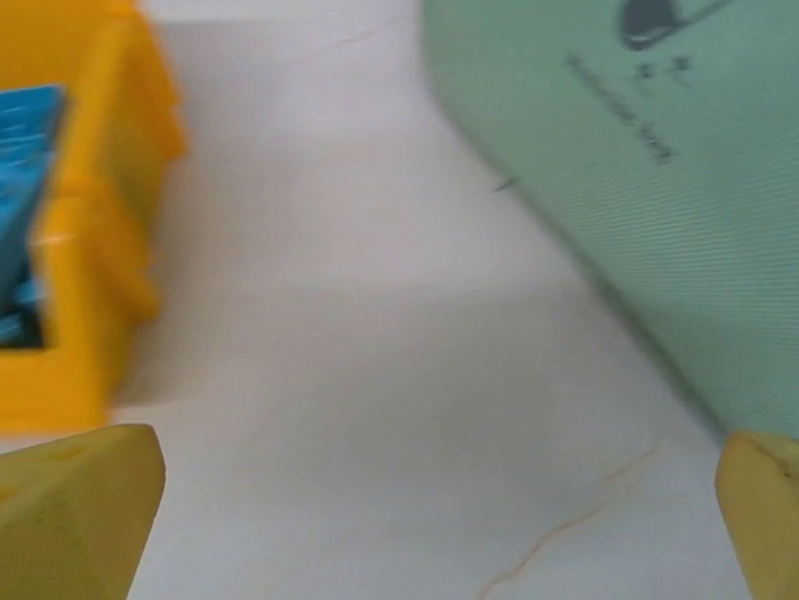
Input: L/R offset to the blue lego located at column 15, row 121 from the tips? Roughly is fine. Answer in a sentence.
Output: In the left-right direction, the blue lego located at column 15, row 121 is displaced from the claw by 17 cm left.
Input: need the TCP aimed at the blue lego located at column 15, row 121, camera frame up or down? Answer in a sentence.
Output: In this camera frame, the fingers aim at the blue lego located at column 15, row 121 once they move up.
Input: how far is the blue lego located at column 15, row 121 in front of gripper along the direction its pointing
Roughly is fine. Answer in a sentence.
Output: Projected onto the approach axis, the distance from the fingertips to the blue lego located at column 15, row 121 comes to 15 cm.
